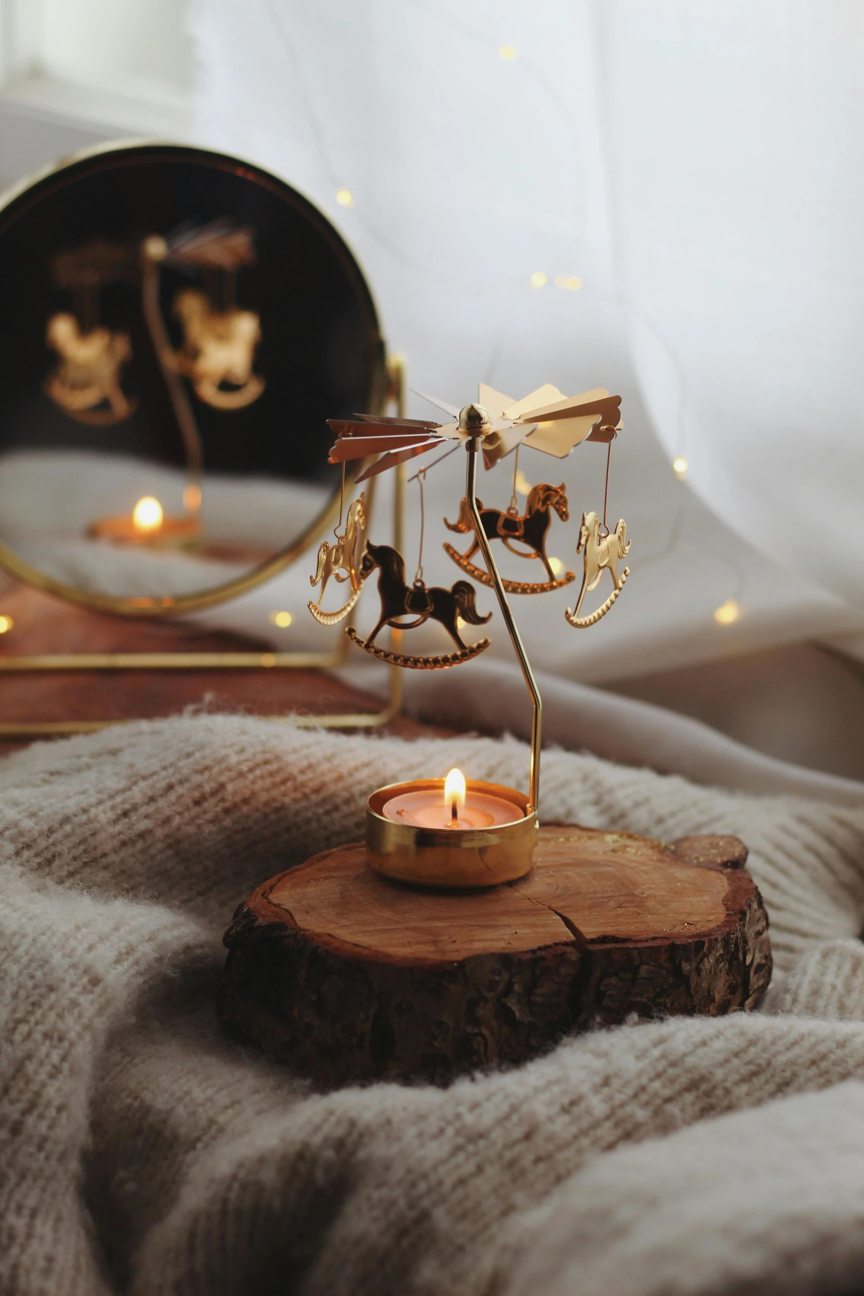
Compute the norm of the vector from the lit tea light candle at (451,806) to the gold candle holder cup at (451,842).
0.9 inches
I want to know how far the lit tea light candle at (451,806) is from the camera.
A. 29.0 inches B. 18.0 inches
B
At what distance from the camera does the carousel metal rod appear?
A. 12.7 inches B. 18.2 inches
B
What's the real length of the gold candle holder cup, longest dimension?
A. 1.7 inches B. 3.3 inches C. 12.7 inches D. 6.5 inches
A
